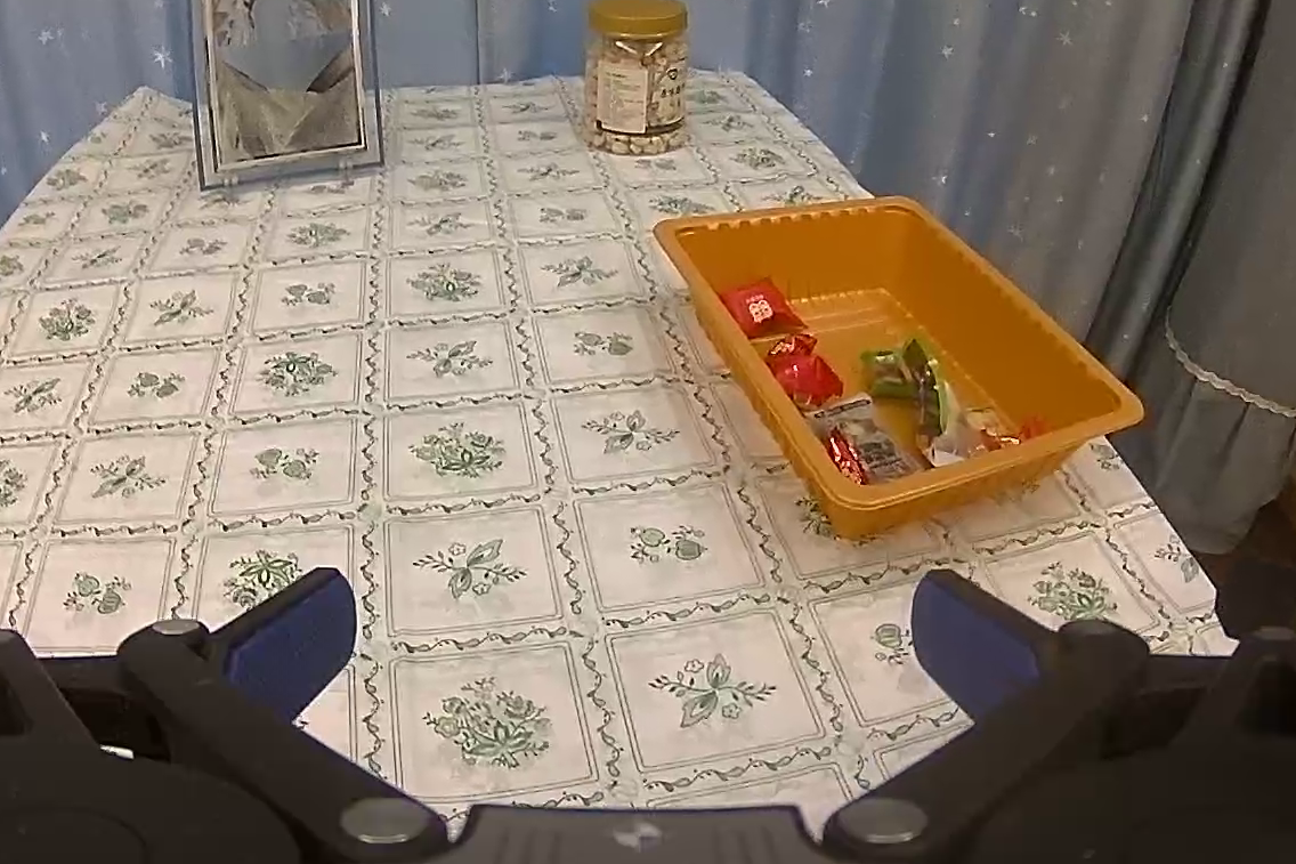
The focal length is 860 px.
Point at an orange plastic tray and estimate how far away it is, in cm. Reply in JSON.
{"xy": [1103, 389], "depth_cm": 45.0}
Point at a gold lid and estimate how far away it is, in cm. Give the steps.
Position in the image: (639, 17)
Edge pixels: (587, 12), (687, 19)
Size in pixels = sqrt((687 - 587)**2 + (19 - 12)**2) = 100 px
Physical size ~ 9.3 cm
Depth = focal length * physical size / size in pixels = 860 * 9.3 / 100 = 80.0 cm
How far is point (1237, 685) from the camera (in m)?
0.07
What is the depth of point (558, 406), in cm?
51.6
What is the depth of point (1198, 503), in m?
1.35
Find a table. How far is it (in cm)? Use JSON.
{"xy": [316, 389], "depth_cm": 51.4}
